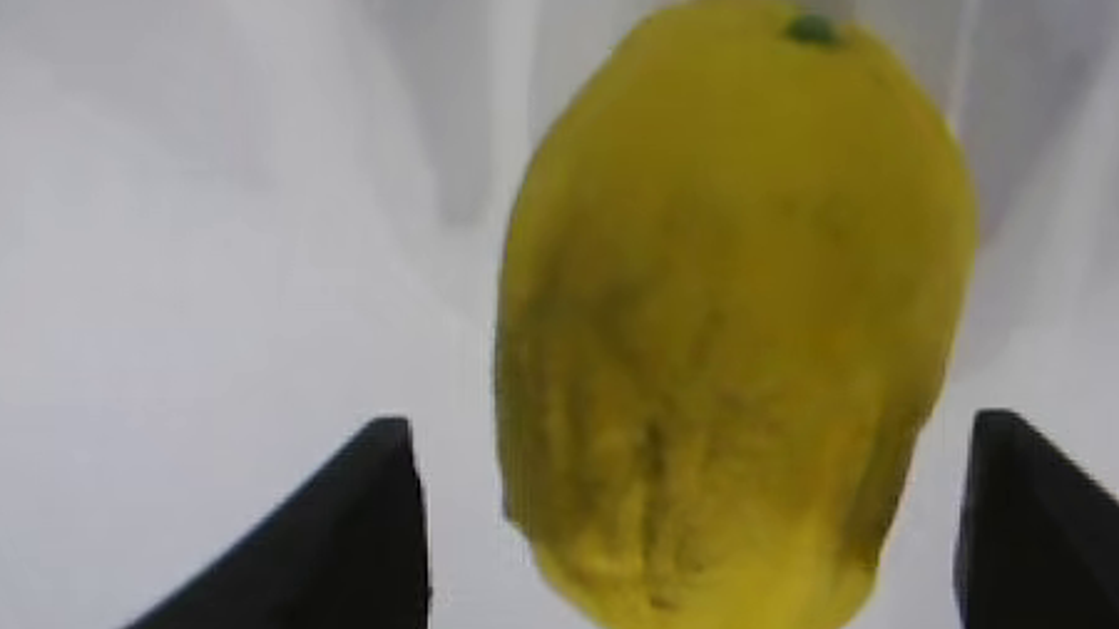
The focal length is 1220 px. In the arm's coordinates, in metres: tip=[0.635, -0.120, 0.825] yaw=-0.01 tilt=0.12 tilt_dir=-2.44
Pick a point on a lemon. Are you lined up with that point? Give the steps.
Lemon: pixel (727, 326)
Spot straight below the gripper: (685, 499)
Gap right in the image ≈ 0.005 m
Gap up in the image ≈ 0.027 m
Image right, in the arm's axes = (cos(yaw), sin(yaw)) = (cos(-0.01), sin(-0.01)) = (1.000, -0.010)
Image up, in the arm's axes = (-sin(yaw), cos(yaw)) = (0.010, 1.000)
Move = gap right · image right + gap up · image up = 0.005 · (1.000, -0.010) + 0.027 · (0.010, 1.000) = (0.005, 0.027) m
New position = tip + move = (0.635, -0.120) + (0.005, 0.027) = (0.640, -0.093) m
Length of the move = √(0.005² + 0.027²) = 0.027 m
Lined up (within 0.02 m)? 0.027 ≥ 0.02, so no
